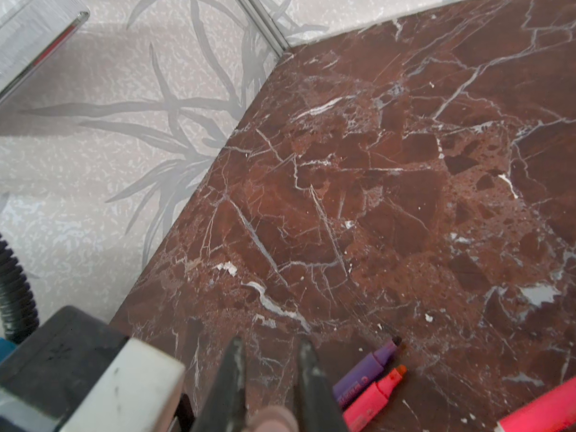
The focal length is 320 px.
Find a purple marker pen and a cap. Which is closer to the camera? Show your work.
Purple marker pen: at (368, 366), depth: about 26.2 cm
Cap: at (269, 430), depth: about 6.5 cm
Comparison: 6.5 < 26.2
Closer to the camera: cap
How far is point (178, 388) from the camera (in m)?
0.099
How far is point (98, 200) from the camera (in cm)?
60.7
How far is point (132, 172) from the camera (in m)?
0.637
